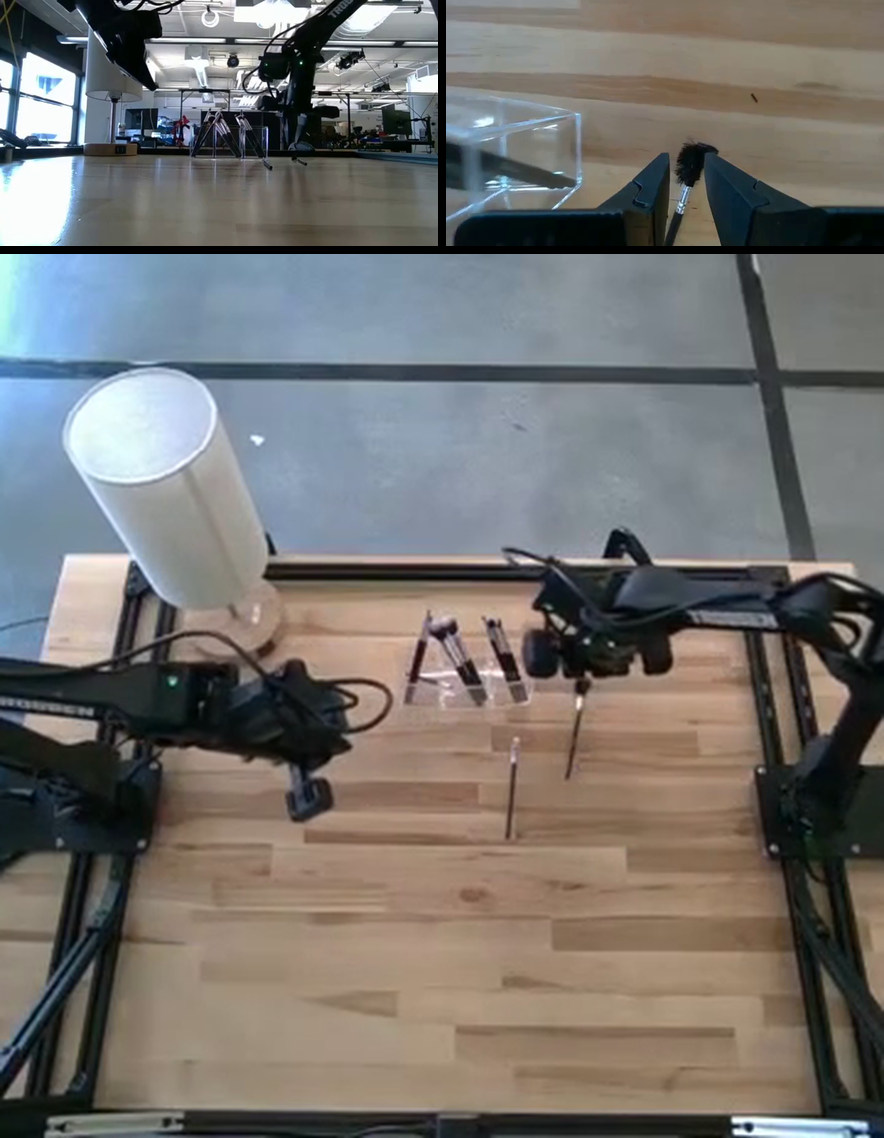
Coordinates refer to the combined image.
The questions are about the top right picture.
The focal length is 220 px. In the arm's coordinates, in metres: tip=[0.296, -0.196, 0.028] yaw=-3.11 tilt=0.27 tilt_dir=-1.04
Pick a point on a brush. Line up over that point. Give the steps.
Brush: at (689, 164)
Going straight down, the gripper lands at: (693, 145)
Gap right in the picture: about -0.002 m
Gap up in the picture: about -0.013 m
Picture right, in the arm's axes = (cos(yaw), sin(yaw)) = (cos(-3.11), sin(-3.11)) = (-1.000, -0.032)
Picture up, in the arm's axes = (-sin(yaw), cos(yaw)) = (0.032, -1.000)
Move = gap right * picture right + gap up * picture up = -0.002 * (-1.000, -0.032) + (-0.013) * (0.032, -1.000) = (0.002, 0.013) m
Target = tip + move = (0.296, -0.196) + (0.002, 0.013) = (0.298, -0.183) m
Length of the move = sqrt(0.002^2 + 0.013^2) = 0.013 m
Lined up before the move (within 0.02 m)? 0.013 < 0.02, so yes
